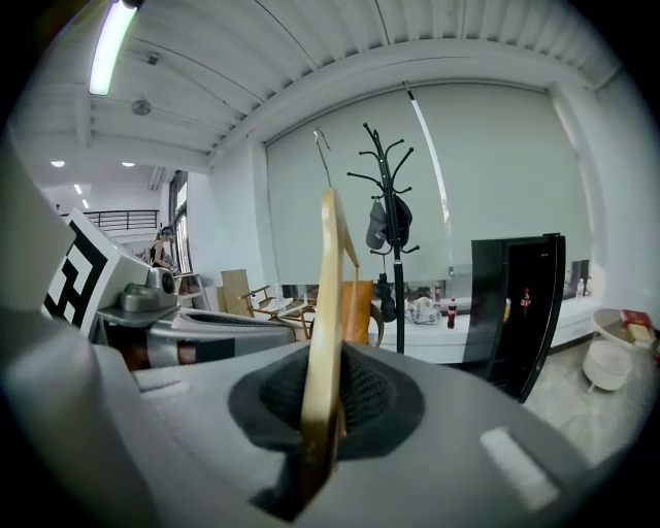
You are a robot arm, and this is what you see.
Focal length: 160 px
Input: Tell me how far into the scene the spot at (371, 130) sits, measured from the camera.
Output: 45.3 inches.
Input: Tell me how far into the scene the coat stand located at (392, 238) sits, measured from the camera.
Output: 31.3 inches.
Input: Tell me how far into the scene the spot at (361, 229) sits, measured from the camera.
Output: 52.2 inches.
